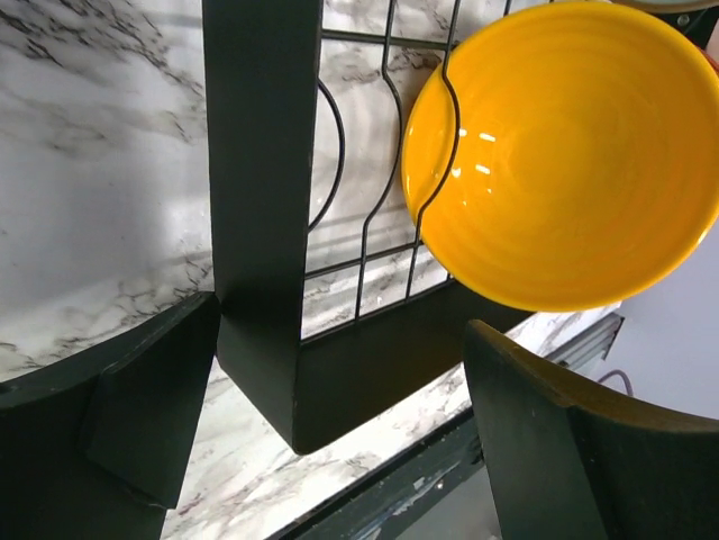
Q: What's the additional depth of the spot at pixel 78,332 compared with the spot at pixel 105,127?
A: ~21 millimeters
